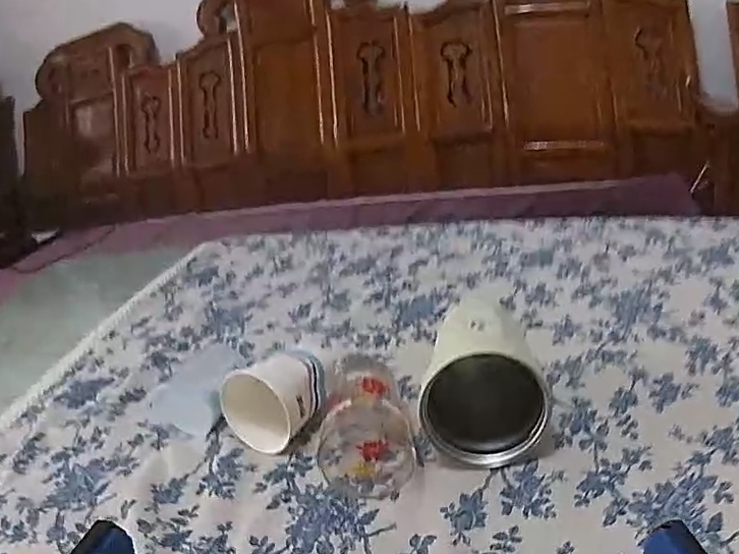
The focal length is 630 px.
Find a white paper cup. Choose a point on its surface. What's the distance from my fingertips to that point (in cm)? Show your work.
Where the fingertips would meet: at (394, 523), depth ≈ 12.9 cm
White paper cup: at (270, 400), depth ≈ 49.9 cm
Ahead = object depth − fingertip depth = 49.9 − 12.9 = 37.0 cm
Right of the fingertips ≈ -9.7 cm
Down from the fingertips ≈ 0.3 cm
Distance = √(ahead² + right² + down²) = √(37.0² + (-9.7)² + 0.3²) = 38.3 cm
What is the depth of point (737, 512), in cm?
36.7
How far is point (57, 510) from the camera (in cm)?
46.3
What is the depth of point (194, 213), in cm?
179.1
